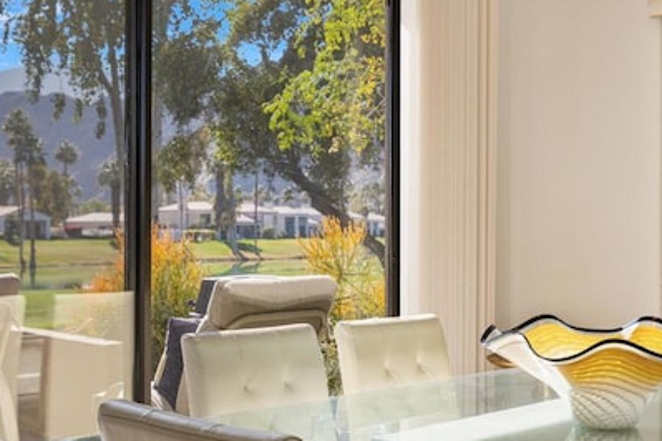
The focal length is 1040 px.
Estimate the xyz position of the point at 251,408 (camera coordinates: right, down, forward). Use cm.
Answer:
(-21, 50, 275)

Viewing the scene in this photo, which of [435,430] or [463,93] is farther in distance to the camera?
[463,93]

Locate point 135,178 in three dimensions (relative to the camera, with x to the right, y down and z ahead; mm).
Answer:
(-681, -147, 3613)

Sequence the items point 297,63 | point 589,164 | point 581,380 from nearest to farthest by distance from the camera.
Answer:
point 581,380, point 297,63, point 589,164

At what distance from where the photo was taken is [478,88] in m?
4.75

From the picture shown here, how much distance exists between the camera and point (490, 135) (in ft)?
15.7

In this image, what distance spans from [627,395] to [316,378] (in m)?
0.96

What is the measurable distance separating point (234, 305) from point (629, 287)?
2.08 meters

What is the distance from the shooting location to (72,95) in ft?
11.4

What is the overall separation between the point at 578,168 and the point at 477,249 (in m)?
0.71

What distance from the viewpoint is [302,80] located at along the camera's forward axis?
4154 mm

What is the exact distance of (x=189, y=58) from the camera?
3790mm

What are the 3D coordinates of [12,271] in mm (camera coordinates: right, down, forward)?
(-1009, 160, 3281)

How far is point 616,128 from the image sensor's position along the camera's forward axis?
4.87m

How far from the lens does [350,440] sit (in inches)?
87.5

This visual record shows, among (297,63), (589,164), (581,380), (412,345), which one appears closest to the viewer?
(581,380)

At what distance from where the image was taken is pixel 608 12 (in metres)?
4.91

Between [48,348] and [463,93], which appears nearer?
[48,348]

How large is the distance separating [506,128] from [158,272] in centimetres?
210

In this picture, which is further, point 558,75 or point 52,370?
point 558,75

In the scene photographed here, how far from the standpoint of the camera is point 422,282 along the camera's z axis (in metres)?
4.49

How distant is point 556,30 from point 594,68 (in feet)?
0.93

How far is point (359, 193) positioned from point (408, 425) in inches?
84.9
